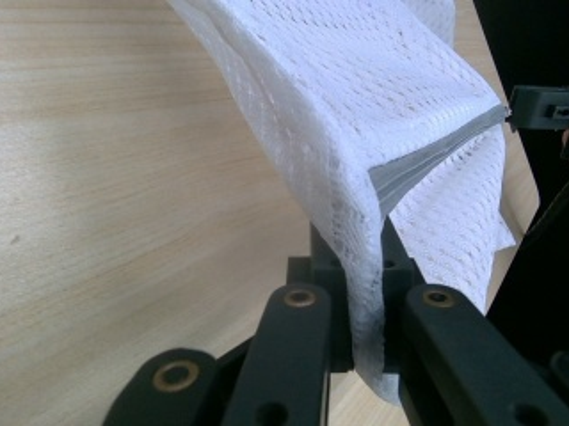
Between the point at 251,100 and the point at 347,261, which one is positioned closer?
the point at 347,261

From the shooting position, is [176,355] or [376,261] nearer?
[176,355]

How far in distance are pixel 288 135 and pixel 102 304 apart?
0.231 ft

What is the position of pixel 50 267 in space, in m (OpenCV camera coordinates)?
(-0.061, 0.014, 0.105)

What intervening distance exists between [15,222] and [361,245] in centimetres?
8.7

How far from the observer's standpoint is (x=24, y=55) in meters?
0.111

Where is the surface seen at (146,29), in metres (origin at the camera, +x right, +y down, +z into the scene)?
(-0.049, -0.065, 0.140)

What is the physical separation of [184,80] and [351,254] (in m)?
0.100

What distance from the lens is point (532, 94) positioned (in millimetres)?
223

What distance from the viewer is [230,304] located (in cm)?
14.0

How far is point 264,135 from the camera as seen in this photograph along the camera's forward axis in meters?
0.111

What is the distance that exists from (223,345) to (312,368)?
88 mm

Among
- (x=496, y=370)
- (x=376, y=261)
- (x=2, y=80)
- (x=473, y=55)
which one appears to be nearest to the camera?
(x=496, y=370)

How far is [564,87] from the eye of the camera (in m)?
0.237

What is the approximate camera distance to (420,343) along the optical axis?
6.3 centimetres

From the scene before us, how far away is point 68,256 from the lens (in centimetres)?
10.8

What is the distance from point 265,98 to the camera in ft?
0.339
